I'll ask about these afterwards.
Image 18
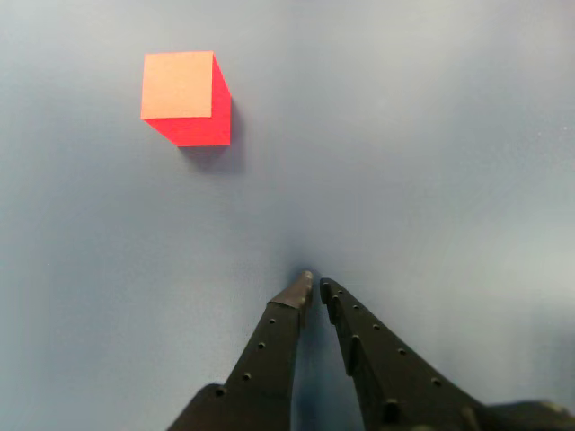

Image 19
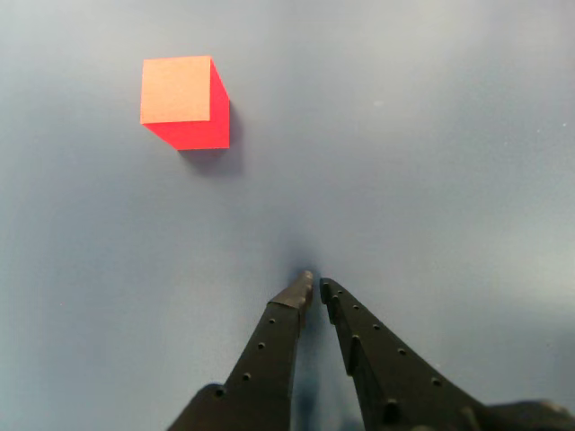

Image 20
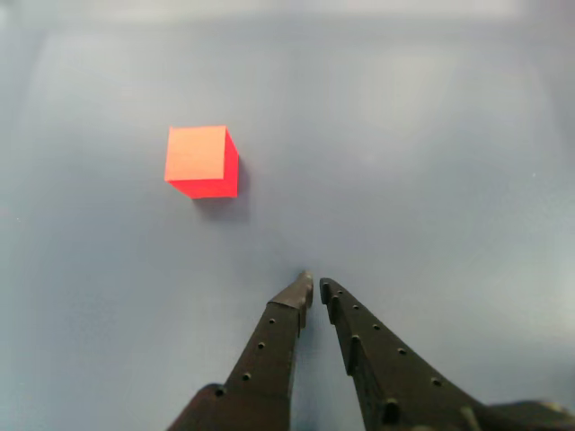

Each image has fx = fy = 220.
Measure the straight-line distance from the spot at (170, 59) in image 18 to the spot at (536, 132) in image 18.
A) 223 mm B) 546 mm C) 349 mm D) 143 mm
A
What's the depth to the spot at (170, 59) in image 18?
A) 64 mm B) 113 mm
B
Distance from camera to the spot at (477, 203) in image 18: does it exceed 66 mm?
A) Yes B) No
A
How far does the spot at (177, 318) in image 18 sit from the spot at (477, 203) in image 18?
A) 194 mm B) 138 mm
A
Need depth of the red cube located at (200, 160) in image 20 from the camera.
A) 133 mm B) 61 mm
A
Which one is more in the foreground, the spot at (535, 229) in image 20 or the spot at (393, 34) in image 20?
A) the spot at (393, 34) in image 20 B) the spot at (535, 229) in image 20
B
